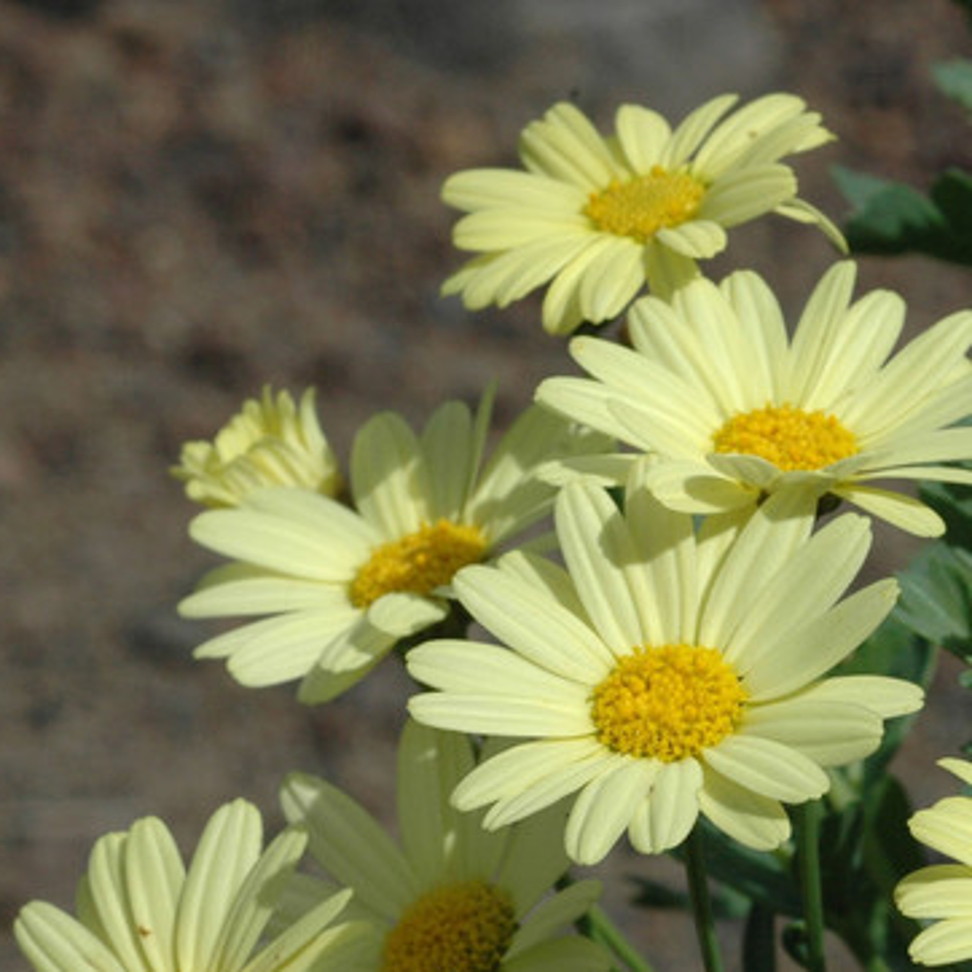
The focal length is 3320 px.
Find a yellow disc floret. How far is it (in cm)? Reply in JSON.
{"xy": [667, 702], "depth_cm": 36.2}
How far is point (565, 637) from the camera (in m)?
0.371
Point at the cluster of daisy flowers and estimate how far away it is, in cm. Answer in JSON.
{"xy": [575, 699], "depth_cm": 36.8}
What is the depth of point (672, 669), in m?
0.364
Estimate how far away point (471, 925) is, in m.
0.376
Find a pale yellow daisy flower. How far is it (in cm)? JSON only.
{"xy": [664, 672], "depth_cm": 36.4}
